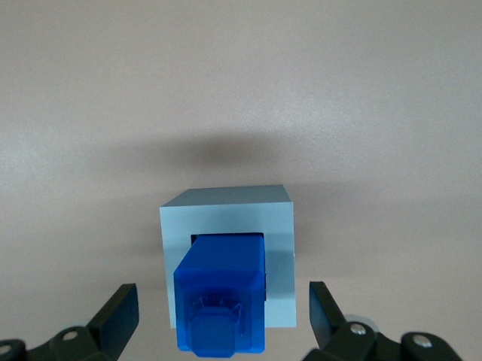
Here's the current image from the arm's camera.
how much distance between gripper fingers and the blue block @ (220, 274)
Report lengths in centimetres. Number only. 1.2
